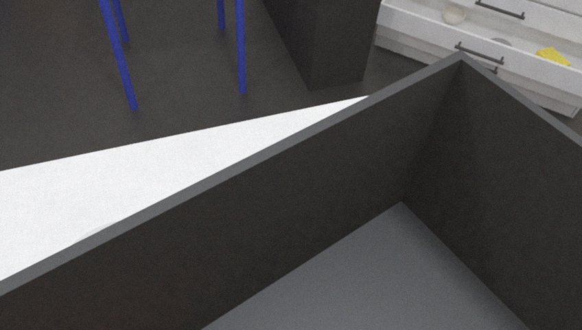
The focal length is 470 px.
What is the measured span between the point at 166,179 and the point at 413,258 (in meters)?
0.236

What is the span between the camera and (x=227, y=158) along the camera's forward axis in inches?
18.36

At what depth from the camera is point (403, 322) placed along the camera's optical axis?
371mm

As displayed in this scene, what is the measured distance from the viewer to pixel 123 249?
0.747 ft

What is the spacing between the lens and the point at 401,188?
16.46 inches

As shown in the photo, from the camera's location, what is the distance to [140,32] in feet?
6.177

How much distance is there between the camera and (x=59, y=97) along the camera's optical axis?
1.637m

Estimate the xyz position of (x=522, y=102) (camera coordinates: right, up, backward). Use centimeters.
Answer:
(14.2, 3.8, -28.9)

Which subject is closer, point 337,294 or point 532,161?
point 532,161

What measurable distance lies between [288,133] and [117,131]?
1210 millimetres

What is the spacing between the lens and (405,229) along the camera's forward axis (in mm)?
423

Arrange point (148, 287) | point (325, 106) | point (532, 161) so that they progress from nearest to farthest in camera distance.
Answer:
point (148, 287) → point (532, 161) → point (325, 106)

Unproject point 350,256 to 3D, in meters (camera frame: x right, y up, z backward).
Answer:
(0.051, -0.078, -0.404)

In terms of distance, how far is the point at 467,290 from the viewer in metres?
0.391

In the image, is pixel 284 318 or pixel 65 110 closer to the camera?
pixel 284 318

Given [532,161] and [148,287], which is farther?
[532,161]

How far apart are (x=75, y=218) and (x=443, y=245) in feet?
1.062

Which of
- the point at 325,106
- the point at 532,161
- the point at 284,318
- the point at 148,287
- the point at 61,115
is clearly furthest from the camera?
the point at 61,115

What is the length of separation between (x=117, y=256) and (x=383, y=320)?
0.739 ft

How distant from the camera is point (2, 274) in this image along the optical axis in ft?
1.247

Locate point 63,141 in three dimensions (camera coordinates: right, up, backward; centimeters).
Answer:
(-73.1, 7.6, -151.9)

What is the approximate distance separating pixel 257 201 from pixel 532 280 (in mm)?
219

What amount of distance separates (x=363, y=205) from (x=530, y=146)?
138mm
